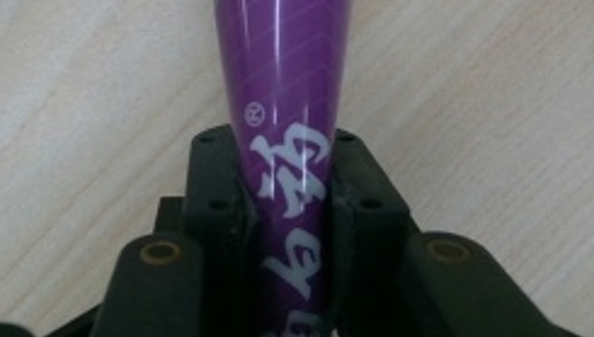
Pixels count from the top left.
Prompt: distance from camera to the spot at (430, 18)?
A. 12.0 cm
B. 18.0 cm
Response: A. 12.0 cm

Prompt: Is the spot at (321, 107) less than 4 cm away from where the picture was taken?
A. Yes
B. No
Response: B. No

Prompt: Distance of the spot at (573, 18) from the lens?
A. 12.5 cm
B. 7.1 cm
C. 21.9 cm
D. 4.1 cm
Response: A. 12.5 cm

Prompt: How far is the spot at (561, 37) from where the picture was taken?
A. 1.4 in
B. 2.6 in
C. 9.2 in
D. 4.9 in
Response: D. 4.9 in

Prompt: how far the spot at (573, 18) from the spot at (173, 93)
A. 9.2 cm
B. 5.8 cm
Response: A. 9.2 cm

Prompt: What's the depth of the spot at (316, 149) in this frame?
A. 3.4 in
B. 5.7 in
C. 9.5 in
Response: A. 3.4 in

